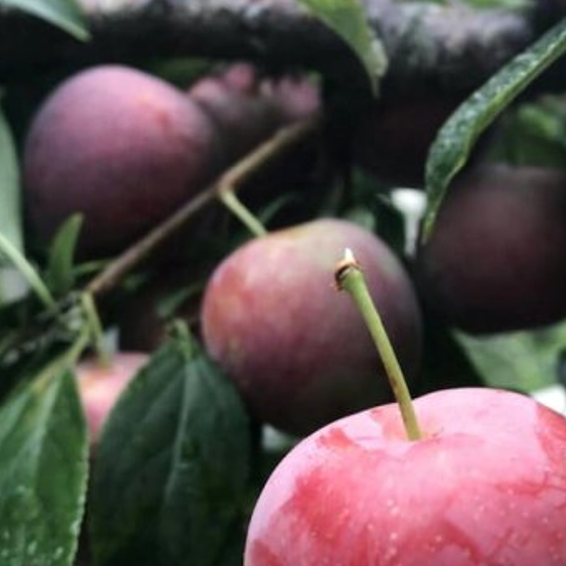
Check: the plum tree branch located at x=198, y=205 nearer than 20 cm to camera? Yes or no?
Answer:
No
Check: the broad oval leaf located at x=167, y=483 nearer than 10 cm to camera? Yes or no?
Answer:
No
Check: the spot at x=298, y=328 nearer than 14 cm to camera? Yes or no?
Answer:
No
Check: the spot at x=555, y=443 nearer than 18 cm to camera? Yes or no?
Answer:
No
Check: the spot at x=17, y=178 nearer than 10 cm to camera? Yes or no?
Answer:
No
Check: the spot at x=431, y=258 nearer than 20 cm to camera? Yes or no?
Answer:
No
